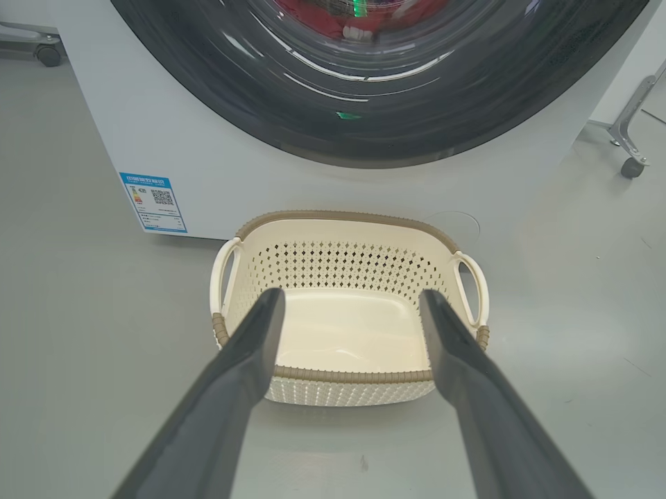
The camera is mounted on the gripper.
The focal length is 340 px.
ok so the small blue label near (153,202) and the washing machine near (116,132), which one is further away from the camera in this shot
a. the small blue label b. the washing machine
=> a
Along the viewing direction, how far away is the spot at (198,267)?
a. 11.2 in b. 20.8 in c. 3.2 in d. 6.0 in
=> b
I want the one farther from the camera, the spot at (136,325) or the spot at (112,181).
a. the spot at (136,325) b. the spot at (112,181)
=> b
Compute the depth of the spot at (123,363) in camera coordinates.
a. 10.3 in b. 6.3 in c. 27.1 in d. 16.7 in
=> d
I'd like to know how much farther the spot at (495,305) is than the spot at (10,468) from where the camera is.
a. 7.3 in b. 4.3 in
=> a
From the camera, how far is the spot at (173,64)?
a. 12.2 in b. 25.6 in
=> a
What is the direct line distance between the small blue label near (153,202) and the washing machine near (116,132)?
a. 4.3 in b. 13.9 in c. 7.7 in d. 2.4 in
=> a
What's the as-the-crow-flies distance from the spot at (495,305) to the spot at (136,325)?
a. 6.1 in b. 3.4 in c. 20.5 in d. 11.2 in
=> c
